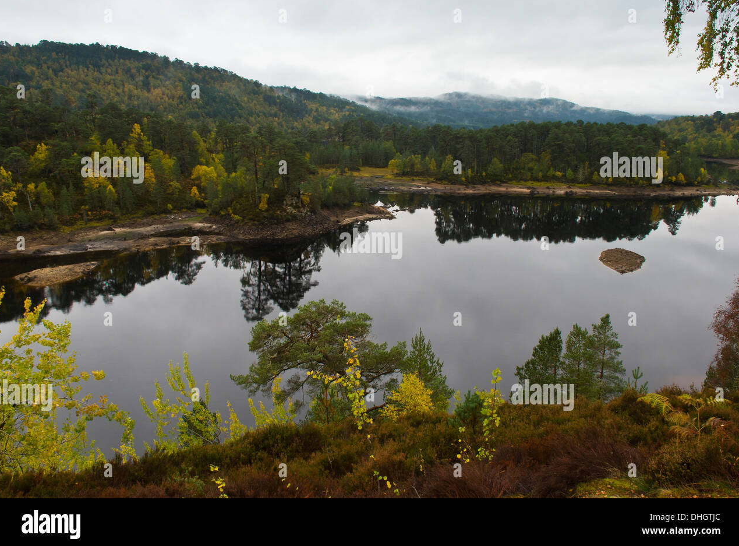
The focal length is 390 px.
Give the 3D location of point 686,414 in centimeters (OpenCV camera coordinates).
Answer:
(918, 408, 1126)

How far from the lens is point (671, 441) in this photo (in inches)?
345

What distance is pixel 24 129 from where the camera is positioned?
249 feet

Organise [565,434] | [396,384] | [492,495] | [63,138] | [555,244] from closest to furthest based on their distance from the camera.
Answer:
[492,495], [565,434], [396,384], [555,244], [63,138]

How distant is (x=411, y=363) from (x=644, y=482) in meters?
13.4

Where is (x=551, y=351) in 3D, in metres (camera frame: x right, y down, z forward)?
(10.46, 4.48, 22.38)

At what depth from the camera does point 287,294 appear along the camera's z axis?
4239cm

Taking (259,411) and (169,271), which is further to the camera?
(169,271)

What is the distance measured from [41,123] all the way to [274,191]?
161 ft

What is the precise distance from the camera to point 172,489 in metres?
8.35

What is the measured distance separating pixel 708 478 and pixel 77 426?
1792 centimetres

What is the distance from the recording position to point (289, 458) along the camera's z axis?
1149cm

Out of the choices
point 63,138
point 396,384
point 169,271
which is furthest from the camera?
point 63,138

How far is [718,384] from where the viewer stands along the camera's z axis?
19.7 metres

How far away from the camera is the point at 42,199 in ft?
202

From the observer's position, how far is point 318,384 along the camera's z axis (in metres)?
20.7

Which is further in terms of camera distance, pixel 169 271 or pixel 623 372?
pixel 169 271

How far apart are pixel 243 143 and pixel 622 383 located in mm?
70369

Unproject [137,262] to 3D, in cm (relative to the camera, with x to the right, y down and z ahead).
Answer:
(-3083, -141, 5182)

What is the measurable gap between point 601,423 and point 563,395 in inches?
352

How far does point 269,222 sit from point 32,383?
59390 mm

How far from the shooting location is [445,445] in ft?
36.3
